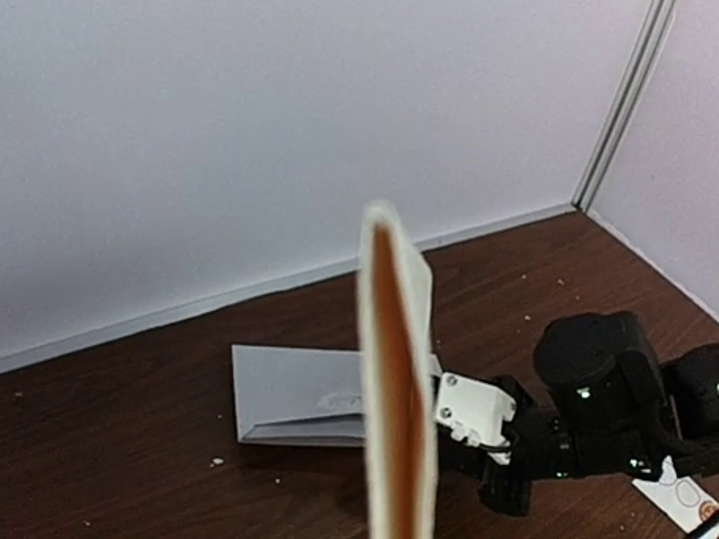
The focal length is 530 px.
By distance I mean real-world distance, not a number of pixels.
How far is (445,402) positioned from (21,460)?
371mm

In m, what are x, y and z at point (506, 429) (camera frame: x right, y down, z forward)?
(0.106, 0.117, 0.364)

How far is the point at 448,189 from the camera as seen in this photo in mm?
727

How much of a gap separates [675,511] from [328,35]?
59.6cm

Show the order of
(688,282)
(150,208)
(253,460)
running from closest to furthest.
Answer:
(253,460) → (150,208) → (688,282)

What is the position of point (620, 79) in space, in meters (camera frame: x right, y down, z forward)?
(0.442, -0.330, 0.795)

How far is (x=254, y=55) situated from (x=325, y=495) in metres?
0.39

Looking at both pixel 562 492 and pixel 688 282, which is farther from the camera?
pixel 688 282

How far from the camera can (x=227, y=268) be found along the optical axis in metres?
0.59

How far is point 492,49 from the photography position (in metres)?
0.61

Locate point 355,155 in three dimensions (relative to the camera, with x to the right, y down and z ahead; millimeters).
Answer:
(-5, -130, 598)

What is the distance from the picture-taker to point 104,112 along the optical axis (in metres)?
0.41

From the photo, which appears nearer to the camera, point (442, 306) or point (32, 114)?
point (32, 114)

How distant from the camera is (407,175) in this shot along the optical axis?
664 mm

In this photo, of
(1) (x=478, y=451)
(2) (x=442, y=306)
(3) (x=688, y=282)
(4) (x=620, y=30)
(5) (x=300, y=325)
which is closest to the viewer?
(1) (x=478, y=451)

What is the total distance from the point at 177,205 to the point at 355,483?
1.028 feet

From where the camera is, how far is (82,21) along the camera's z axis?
352 millimetres

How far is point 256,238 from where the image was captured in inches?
23.23

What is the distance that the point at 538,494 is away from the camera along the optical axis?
0.45 meters

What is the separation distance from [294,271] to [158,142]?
0.25 meters

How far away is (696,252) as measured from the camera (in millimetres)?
780

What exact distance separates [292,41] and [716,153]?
2.243ft

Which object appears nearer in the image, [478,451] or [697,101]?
[478,451]
